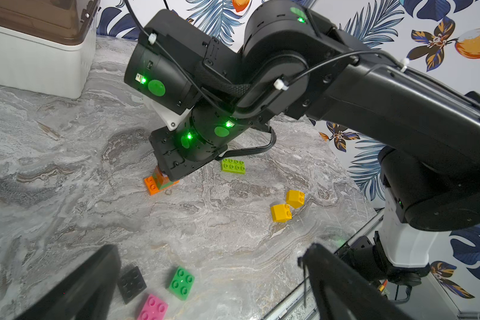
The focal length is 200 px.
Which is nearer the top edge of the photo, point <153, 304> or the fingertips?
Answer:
The fingertips.
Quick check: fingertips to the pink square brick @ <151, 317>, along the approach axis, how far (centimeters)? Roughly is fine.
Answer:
8
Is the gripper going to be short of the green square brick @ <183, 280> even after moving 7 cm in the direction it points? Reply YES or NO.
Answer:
YES.
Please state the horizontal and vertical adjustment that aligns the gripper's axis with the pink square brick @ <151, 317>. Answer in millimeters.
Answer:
left: 87 and down: 241
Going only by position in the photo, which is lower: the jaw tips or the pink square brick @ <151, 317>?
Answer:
The pink square brick @ <151, 317>.
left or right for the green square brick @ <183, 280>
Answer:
left
